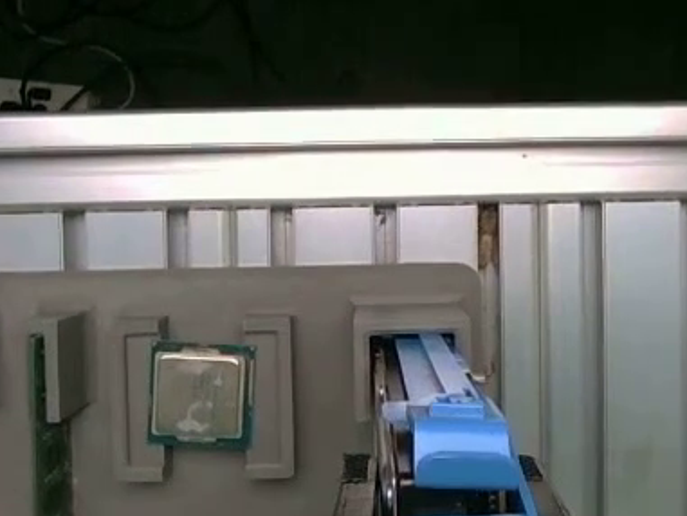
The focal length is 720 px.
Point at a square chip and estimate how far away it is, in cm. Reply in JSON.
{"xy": [201, 381], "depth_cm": 25.2}
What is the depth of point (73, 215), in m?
0.272
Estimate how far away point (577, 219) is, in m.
0.277
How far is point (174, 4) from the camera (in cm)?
109.7
